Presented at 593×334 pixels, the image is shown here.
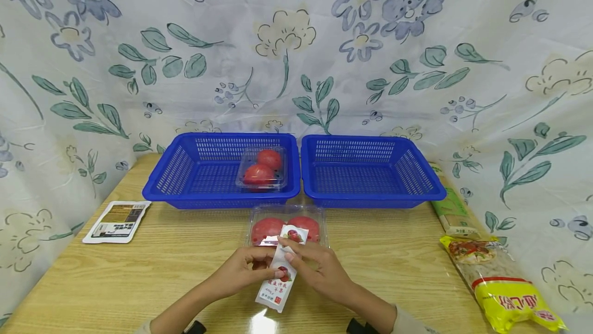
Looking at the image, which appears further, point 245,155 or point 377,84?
point 245,155

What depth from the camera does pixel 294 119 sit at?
643 mm

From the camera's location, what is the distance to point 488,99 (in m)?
0.508

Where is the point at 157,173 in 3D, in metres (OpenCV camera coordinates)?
(-0.344, 0.016, 0.521)

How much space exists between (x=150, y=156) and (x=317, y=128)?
0.547m

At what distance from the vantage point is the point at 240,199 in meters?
0.500

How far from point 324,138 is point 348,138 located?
3.03 inches

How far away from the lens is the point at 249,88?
0.554 m

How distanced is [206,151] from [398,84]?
57.9 centimetres

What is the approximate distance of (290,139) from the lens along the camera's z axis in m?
0.649

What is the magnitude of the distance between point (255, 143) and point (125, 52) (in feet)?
1.206

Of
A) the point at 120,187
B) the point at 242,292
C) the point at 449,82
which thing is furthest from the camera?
the point at 120,187

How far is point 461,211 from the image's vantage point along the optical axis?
579mm

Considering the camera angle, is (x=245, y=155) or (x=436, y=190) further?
(x=245, y=155)

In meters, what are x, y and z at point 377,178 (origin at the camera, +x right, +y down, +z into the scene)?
(0.234, 0.040, 0.691)

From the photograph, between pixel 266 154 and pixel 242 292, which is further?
pixel 266 154

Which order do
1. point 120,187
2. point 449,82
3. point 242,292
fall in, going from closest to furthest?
point 242,292 < point 449,82 < point 120,187

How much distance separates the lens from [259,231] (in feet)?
1.500

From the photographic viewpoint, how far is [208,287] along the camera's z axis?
325 mm

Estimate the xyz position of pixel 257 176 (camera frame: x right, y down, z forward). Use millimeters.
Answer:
(-117, 25, 570)

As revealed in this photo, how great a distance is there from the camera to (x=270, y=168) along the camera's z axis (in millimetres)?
594

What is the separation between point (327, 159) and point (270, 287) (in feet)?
1.484

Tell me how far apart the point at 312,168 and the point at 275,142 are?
150 mm
